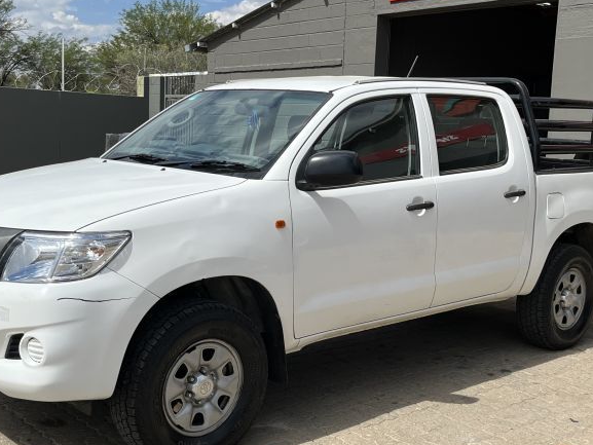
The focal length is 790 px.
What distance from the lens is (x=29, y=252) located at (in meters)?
3.47

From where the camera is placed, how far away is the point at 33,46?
3880 centimetres

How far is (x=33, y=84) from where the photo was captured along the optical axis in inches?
1496

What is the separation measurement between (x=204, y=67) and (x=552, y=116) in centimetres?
2838

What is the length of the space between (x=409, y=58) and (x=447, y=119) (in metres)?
10.2

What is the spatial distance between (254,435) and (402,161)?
1852 mm

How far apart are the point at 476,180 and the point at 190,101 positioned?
1970 mm

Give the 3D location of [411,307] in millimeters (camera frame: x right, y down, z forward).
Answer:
(711, 527, 4867)

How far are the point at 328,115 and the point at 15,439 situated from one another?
2435mm

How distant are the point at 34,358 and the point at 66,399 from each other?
0.76ft

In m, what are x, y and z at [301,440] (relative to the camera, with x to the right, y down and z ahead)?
(0.03, 1.18, 4.25)

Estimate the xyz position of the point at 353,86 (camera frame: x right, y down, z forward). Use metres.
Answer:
(0.33, -0.80, 4.69)

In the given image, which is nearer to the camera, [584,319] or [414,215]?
[414,215]

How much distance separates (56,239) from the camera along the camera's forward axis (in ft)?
11.3

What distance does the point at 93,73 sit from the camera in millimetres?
43125

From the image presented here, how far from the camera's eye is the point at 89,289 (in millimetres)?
3407

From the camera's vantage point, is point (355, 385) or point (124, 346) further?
point (355, 385)

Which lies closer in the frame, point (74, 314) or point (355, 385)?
point (74, 314)

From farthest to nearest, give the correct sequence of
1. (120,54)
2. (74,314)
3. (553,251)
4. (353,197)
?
(120,54), (553,251), (353,197), (74,314)

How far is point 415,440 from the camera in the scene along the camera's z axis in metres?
4.28

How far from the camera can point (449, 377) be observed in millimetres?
5412

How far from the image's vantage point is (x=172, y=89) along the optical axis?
1929 centimetres

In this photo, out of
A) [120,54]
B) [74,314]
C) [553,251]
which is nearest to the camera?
[74,314]
